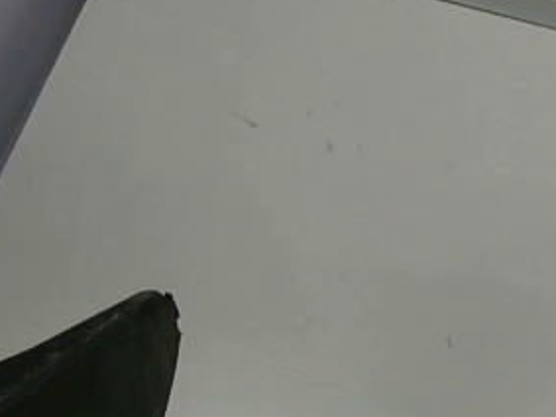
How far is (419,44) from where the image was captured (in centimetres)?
52.4

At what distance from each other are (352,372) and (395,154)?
143 mm

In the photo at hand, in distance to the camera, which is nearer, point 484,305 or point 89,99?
point 484,305

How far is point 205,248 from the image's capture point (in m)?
0.466

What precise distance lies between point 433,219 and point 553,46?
16.5 cm

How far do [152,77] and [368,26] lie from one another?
148 millimetres

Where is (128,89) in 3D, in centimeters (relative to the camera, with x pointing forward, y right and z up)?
(51.6, -9.3, 7.6)

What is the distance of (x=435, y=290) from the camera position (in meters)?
0.447

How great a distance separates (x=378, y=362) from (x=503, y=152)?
16.3cm

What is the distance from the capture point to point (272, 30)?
0.533 meters

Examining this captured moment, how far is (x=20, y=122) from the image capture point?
533mm

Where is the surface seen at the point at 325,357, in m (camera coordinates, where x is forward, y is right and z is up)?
(0.434, 0.027, -0.083)

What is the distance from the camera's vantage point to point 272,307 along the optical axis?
448 mm

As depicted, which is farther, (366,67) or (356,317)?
(366,67)

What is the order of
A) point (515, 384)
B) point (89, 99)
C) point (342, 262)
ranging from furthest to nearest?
point (89, 99) > point (342, 262) > point (515, 384)

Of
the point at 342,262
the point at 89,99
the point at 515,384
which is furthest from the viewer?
the point at 89,99

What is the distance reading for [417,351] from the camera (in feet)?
1.417

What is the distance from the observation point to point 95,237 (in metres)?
0.472

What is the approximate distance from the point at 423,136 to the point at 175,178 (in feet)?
0.515

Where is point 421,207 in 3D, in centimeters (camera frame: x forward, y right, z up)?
(47.1, 8.9, 0.1)

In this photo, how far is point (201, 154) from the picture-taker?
493mm

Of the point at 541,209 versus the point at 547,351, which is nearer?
the point at 547,351

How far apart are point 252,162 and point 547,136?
0.633 feet
